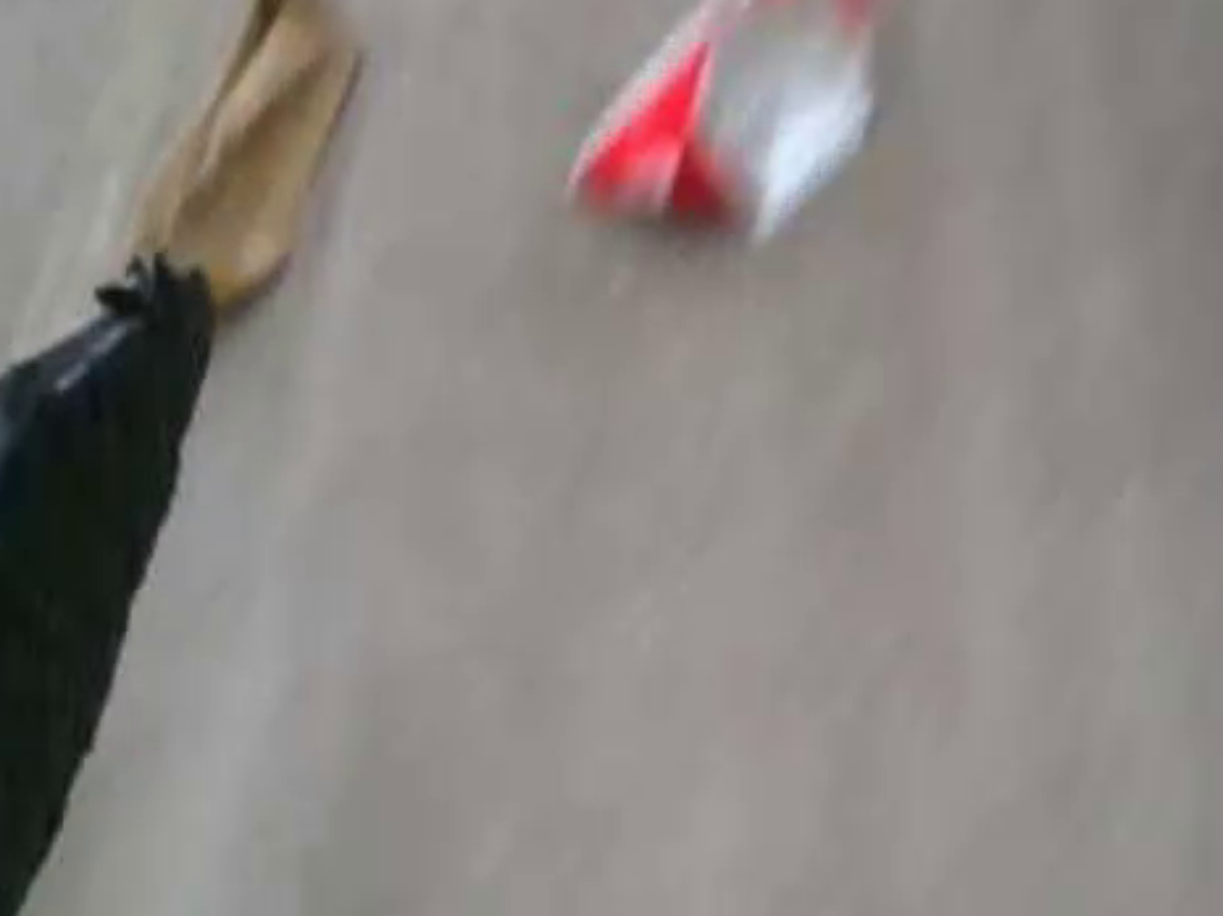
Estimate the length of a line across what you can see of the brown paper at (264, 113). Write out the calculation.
Physical size ≈ 6.1 cm
Edges: (213, 92), (327, 139)
Size in pixels = sqrt((327 - 213)^2 + (139 - 92)^2) = 123 px
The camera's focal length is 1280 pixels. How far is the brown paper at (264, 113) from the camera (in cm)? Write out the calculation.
Depth = focal length * physical size / size in pixels = 1280 * 6.1 / 123 = 63.5 cm
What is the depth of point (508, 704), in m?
0.506
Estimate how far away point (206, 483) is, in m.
0.586
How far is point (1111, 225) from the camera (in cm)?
57.2
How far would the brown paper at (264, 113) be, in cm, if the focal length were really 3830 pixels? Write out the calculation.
Depth = focal length * physical size / size in pixels = 3830 * 6.1 / 123 = 189.9 cm
